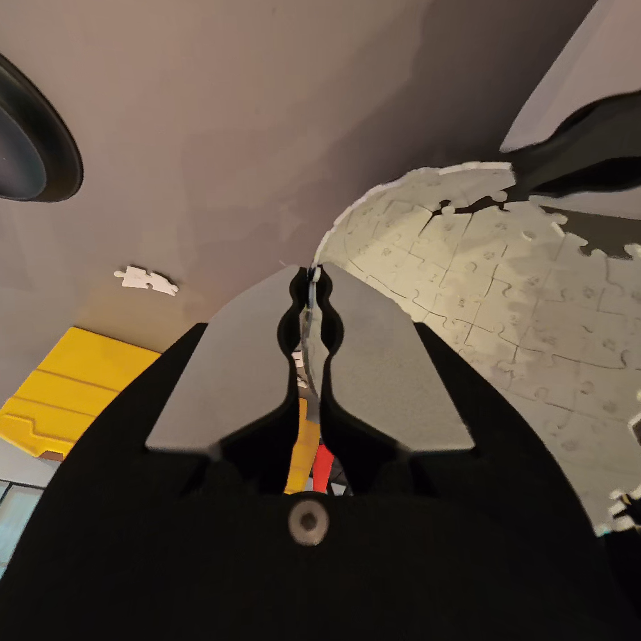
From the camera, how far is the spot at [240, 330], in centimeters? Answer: 9.1 centimeters from the camera.
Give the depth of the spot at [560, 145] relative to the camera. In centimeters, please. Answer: 9.9 centimeters or so.
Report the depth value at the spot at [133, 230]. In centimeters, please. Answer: Around 19.7 centimeters.
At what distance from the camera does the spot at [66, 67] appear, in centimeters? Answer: The depth is 12.1 centimeters.
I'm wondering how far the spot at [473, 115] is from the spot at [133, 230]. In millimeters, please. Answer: It's about 192 millimeters.
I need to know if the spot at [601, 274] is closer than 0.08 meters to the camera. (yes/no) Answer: no
